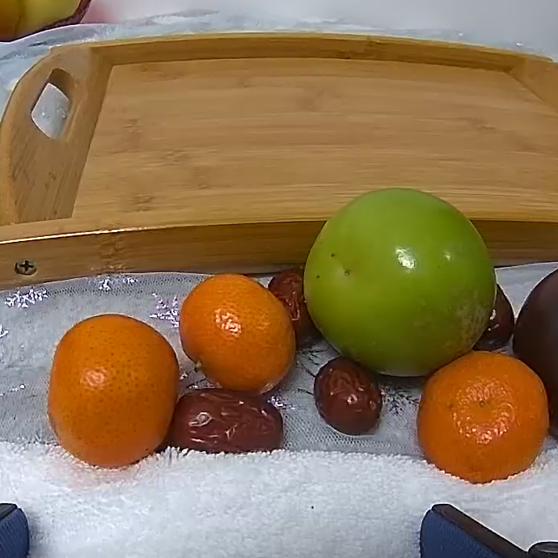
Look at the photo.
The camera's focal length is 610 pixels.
Operator: If air were blown at the green apple from the photo's middle outward, which way would the green apple be pushed, right or left?
Robot: right
Operator: Is the left half of the image free of the green apple?
Robot: yes
